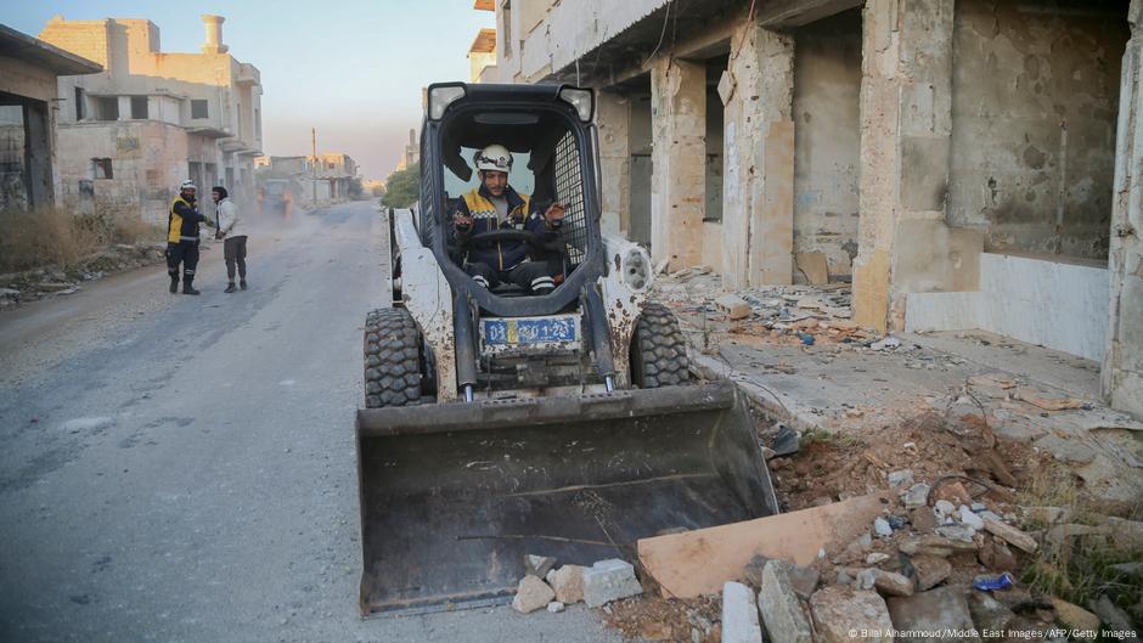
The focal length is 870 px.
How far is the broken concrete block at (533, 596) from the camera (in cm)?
353.7
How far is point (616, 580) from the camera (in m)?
3.56
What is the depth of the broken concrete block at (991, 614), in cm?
323.8
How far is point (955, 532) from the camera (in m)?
3.84
